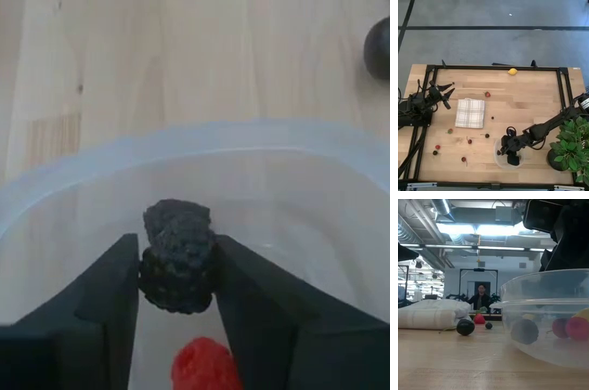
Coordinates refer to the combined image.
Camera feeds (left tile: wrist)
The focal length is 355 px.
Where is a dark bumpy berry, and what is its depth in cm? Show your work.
Position in the image: (178, 234)
Edge pixels: (176, 312), (183, 201)
Span in pixels = √((183 - 176)² + (312 - 201)²) = 111 px
True span ≈ 3.3 cm
Depth = focal length · true span / span in pixels = 355 · 3.3 / 111 = 10.6 cm
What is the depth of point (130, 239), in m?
0.101
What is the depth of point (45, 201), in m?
0.186
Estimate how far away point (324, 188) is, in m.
0.146
